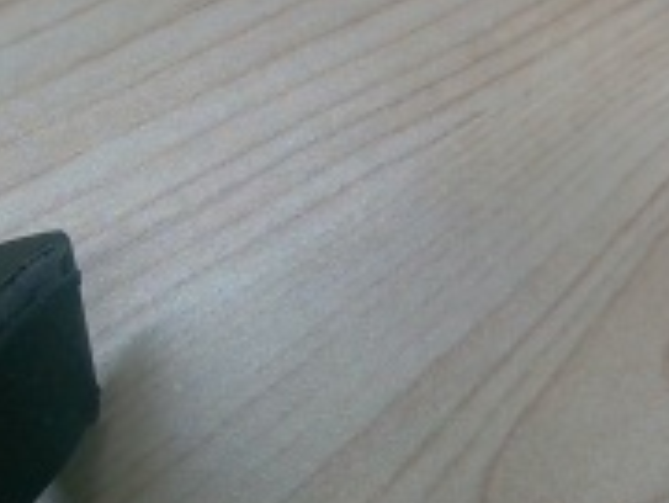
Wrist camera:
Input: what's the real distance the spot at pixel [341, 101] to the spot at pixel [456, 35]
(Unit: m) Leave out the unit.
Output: 0.020
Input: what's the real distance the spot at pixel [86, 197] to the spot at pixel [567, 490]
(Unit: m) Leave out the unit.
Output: 0.073
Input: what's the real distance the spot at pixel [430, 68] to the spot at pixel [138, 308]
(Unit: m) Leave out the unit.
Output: 0.053
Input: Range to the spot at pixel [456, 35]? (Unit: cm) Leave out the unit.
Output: 11.8
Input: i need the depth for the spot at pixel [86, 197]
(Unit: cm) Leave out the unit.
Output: 11.3
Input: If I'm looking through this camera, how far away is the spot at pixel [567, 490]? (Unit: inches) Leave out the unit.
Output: 3.6
